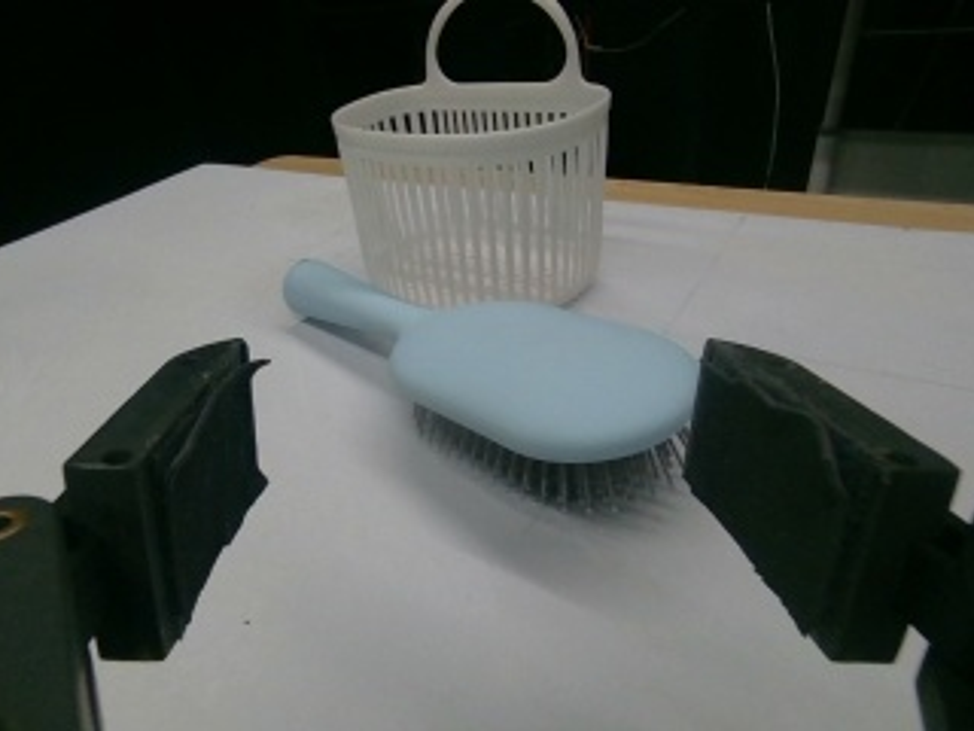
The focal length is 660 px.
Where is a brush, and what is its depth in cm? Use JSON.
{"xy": [546, 388], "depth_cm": 20.1}
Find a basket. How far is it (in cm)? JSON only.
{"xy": [476, 159], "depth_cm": 27.2}
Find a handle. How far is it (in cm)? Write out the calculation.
Position in the image: (327, 296)
Edges: (342, 325), (362, 280)
Size in pixels = √((362 - 342)² + (325 - 280)²) = 49 px
Real size ≈ 2.3 cm
Distance = focal length · real size / size in pixels = 660 · 2.3 / 49 = 31.0 cm
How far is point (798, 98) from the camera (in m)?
1.38
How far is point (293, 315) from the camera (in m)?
0.36
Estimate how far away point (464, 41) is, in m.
1.51
